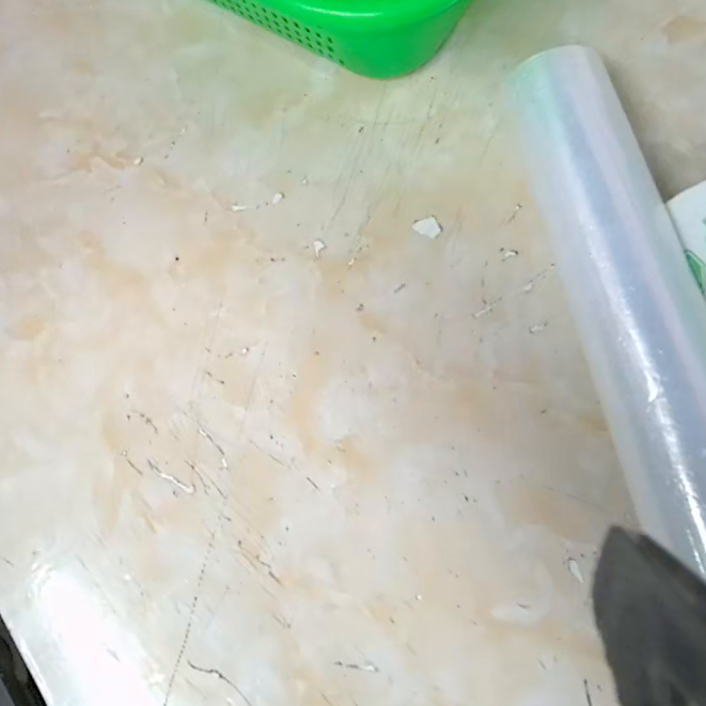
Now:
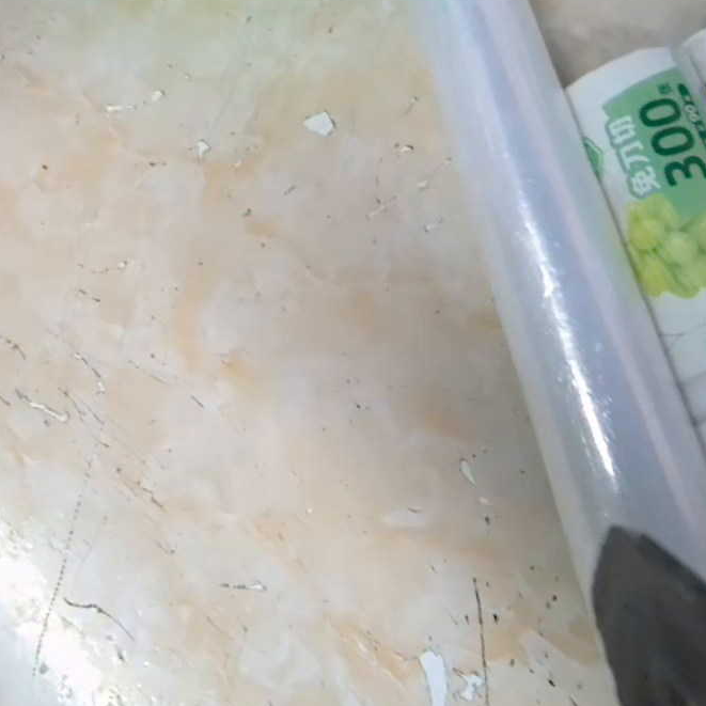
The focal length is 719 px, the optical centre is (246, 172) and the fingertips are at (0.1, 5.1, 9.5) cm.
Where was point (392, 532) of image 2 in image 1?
[502, 625]
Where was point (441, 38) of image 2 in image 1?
[542, 152]
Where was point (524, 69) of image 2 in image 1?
[624, 183]
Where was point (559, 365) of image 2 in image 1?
[665, 469]
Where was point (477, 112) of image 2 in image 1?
[578, 222]
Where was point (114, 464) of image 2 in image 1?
[236, 537]
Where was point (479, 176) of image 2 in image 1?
[580, 282]
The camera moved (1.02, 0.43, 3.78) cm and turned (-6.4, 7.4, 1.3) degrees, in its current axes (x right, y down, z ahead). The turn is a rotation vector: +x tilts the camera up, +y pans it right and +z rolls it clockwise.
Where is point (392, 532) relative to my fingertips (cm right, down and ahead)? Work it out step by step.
Same point in image 1: (502, 625)
Lens distortion: small, but non-square pixels can throw off triangulation
Depth ≈ 26.6 cm
Right of the camera ≈ 5.5 cm
Down from the camera ≈ 12.4 cm
Offset = (right, down, depth) - fingertips = (5.5, 12.4, 26.6) - (0.1, 5.1, 9.5) = (5.4, 7.3, 17.1) cm
Would the fingertips close on that exact spot? no
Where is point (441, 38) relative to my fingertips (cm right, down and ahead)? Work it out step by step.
Same point in image 1: (542, 152)
Lens distortion: small, but non-square pixels can throw off triangulation
Depth ≈ 29.6 cm
Right of the camera ≈ 8.1 cm
Down from the camera ≈ -5.1 cm
Offset = (right, down, depth) - fingertips = (8.1, -5.1, 29.6) - (0.1, 5.1, 9.5) = (8.0, -10.2, 20.1) cm
Would the fingertips close on that exact spot? no
